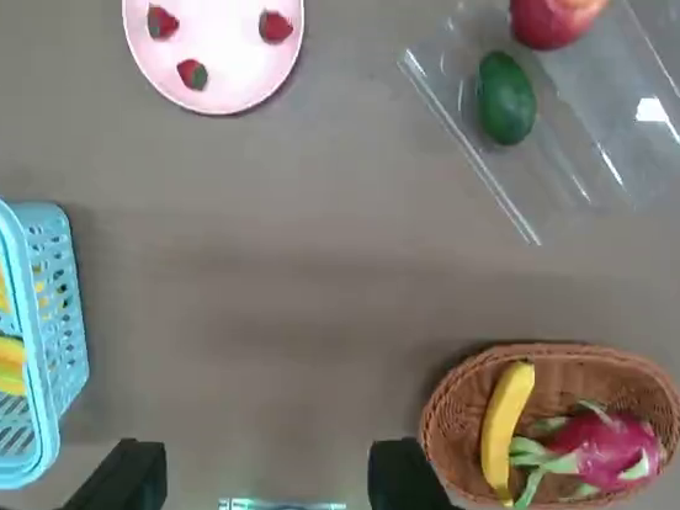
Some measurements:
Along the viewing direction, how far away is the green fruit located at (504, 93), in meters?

Somewhere near 0.482 meters.

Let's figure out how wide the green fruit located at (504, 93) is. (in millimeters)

56 millimeters wide.

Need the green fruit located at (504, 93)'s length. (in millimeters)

Looks like 90 millimeters.

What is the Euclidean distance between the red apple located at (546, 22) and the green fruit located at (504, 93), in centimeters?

Somewhere around 8.8 centimeters.

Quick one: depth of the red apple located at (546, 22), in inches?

About 15.6 inches.

